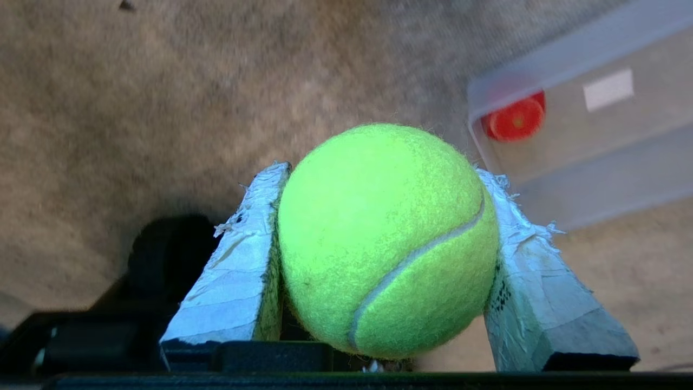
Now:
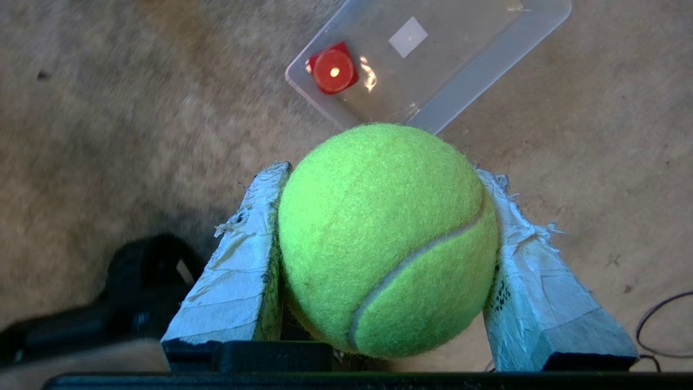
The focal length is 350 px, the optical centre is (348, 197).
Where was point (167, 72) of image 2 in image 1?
[294, 46]
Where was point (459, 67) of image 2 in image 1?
[642, 137]
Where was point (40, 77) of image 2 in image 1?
[122, 6]
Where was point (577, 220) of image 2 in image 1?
[652, 294]
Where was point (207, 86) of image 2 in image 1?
[338, 76]
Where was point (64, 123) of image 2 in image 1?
[141, 69]
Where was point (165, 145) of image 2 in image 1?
[261, 126]
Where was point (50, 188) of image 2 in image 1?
[107, 135]
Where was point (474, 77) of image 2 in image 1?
[663, 165]
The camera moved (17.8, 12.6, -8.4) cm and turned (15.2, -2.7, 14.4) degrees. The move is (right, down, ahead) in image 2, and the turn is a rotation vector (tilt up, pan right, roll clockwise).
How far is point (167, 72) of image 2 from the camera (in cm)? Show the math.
Match in image 1: (294, 46)
Lens distortion: small
Without the rotation = (294, 46) rotated by (-15.2, 2.7, -14.4) degrees = (292, 161)
Parallax in x = 292 - 167 = 125 px
Pixels from centre = 292 - 348 = -56 px
Depth = (focal length * move right - pixels from centre * move ahead) / parallax = (350 * 17.8 - (-56) * (-8.4)) / 125 = (6230 - 470.4) / 125 = 5759.6 / 125 = 46.1 cm
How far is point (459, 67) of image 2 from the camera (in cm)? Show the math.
Match in image 1: (642, 137)
Lens distortion: small
Without the rotation = (642, 137) rotated by (-15.2, 2.7, -14.4) degrees = (646, 156)
Parallax in x = 646 - 459 = 187 px
Pixels from centre = 646 - 348 = 298 px
Depth = (focal length * move right - pixels from centre * move ahead) / parallax = (350 * 17.8 - 298 * (-8.4)) / 187 = (6230 - (-2503.2)) / 187 = 8733.2 / 187 = 46.7 cm
